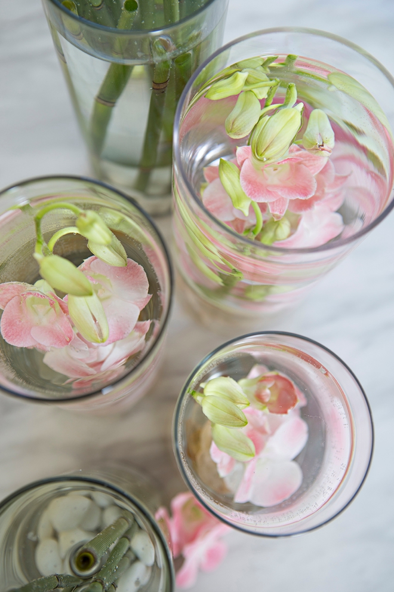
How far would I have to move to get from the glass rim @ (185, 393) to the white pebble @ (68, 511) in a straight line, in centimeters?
8.9 centimeters.

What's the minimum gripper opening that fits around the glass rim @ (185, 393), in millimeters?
102 millimeters.

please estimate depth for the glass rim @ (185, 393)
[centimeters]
33.5 centimeters.

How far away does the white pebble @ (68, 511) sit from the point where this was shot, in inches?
13.6 inches.

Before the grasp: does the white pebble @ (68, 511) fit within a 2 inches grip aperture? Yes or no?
Yes.

